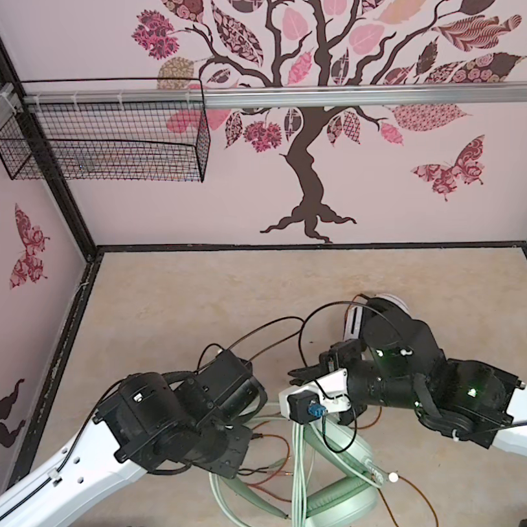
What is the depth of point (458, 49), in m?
0.896
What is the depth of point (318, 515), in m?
0.597
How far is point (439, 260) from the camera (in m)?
1.219
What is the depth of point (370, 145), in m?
1.062
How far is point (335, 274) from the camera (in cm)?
118.5
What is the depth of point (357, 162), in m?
1.100
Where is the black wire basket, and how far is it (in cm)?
(92, 121), 94.5 cm
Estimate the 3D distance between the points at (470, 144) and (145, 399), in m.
0.935
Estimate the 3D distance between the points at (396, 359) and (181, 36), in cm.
72.2
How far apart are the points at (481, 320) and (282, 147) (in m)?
0.604
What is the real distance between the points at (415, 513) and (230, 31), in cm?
92.6
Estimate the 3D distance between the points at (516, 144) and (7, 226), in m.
1.080
